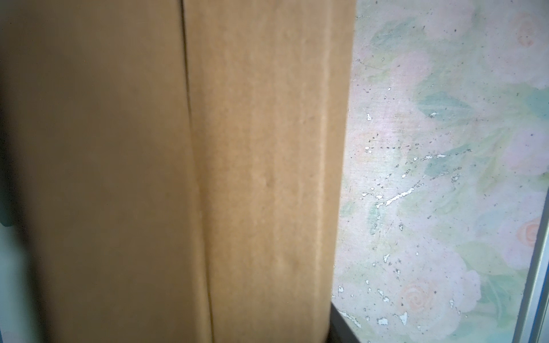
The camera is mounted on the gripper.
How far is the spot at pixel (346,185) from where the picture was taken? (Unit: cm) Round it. Looks like 22 cm.
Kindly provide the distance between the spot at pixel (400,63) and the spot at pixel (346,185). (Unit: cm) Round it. Best guess: 13 cm.
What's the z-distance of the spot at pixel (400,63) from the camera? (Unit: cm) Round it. The depth is 20 cm.
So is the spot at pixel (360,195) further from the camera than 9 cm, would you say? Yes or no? yes
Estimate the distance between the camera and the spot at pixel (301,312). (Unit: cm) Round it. Somewhere near 6 cm.
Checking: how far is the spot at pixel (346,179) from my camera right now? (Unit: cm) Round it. Depth: 22 cm.
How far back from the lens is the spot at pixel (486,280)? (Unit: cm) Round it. 22 cm.
